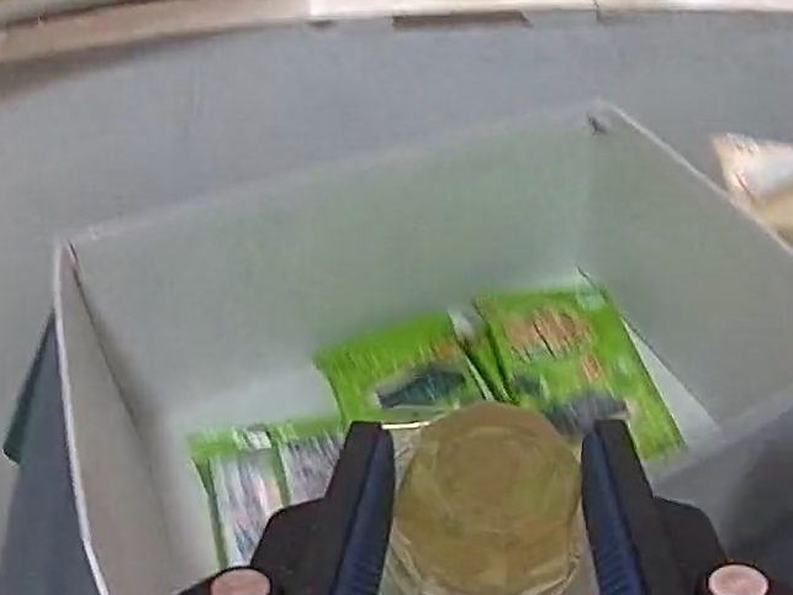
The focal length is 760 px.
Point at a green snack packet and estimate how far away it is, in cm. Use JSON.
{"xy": [402, 370], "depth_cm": 37.4}
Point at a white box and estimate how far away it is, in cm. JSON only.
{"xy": [196, 315], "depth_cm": 35.0}
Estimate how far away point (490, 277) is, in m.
0.43
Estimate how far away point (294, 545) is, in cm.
9.3
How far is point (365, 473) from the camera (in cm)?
10.5
